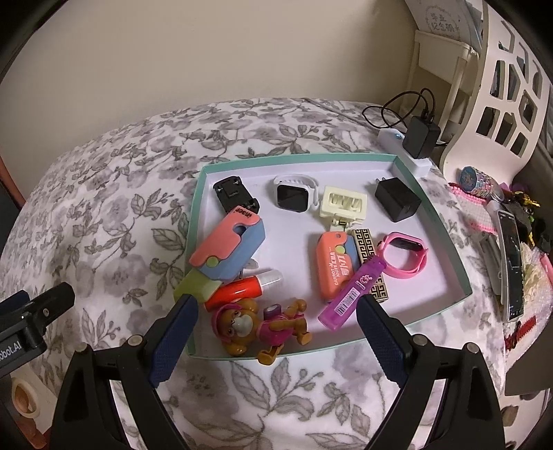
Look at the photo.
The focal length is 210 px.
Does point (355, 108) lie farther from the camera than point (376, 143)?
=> Yes
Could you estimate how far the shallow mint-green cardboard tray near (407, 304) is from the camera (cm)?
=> About 18 cm
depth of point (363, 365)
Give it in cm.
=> About 15 cm
